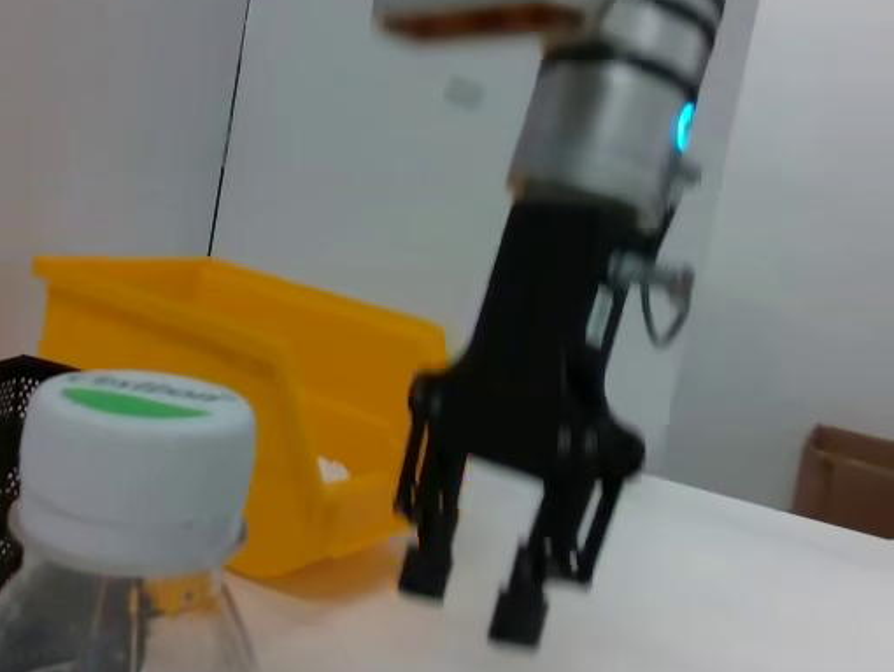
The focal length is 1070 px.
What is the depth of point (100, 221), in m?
0.805
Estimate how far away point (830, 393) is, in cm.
253.5
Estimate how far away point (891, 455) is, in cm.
245.9
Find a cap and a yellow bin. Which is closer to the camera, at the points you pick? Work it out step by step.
Cap: pixel (135, 458), depth ≈ 12.7 cm
Yellow bin: pixel (323, 365), depth ≈ 64.2 cm
Comparison: 12.7 < 64.2
Closer: cap
